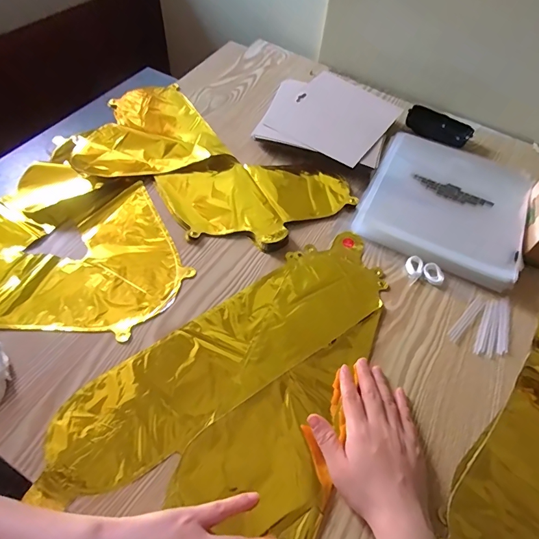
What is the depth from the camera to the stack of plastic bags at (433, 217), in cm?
56.2
